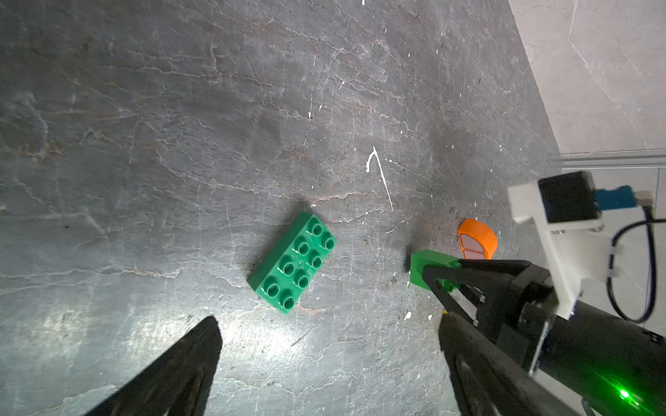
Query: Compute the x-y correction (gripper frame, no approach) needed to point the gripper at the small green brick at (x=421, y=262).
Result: right: 3.8 in / down: 3.3 in
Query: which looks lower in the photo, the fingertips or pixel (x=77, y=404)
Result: pixel (x=77, y=404)
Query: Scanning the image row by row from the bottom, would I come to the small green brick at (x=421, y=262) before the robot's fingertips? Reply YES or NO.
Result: NO
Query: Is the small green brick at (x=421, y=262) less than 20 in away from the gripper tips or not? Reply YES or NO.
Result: YES
